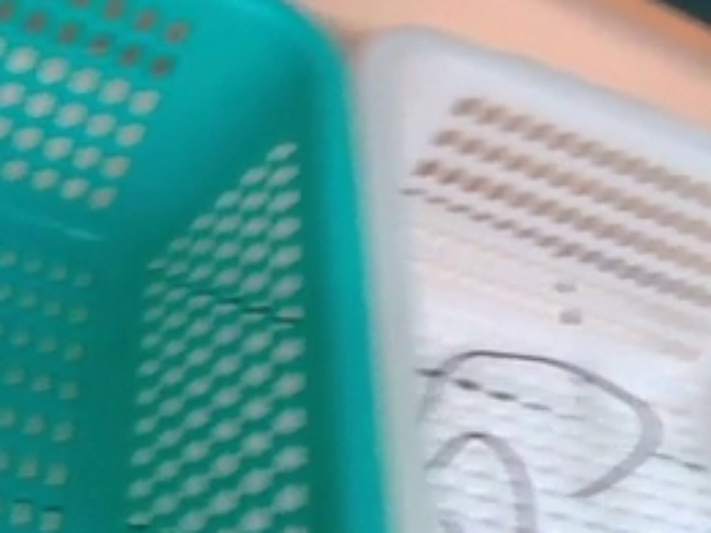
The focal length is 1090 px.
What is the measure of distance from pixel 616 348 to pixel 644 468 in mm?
53

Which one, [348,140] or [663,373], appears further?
[663,373]

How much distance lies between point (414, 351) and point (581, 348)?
0.683ft

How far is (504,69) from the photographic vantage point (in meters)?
0.39

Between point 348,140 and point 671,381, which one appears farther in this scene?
point 671,381

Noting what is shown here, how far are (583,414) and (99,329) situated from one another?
8.11 inches

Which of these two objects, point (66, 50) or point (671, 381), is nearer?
point (66, 50)

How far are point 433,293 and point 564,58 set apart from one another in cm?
13.1

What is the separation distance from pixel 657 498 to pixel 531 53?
196 millimetres

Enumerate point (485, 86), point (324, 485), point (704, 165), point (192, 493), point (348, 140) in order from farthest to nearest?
1. point (704, 165)
2. point (485, 86)
3. point (348, 140)
4. point (192, 493)
5. point (324, 485)

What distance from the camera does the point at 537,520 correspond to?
0.41m

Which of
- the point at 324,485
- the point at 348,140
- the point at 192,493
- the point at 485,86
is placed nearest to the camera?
the point at 324,485

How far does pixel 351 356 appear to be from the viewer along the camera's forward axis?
266 mm

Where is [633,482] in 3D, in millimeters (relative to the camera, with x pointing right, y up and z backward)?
(108, -85, -445)

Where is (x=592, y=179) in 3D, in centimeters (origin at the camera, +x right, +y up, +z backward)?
(8.9, 3.3, -42.1)

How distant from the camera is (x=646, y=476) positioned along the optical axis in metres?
0.45

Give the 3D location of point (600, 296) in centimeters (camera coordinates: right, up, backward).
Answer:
(10.0, -1.2, -46.0)

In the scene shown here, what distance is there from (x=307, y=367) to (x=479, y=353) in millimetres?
179

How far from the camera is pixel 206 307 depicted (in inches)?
12.84

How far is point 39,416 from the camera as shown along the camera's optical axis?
329 mm

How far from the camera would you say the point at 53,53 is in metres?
0.34

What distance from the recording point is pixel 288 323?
0.937ft

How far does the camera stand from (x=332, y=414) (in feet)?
0.84
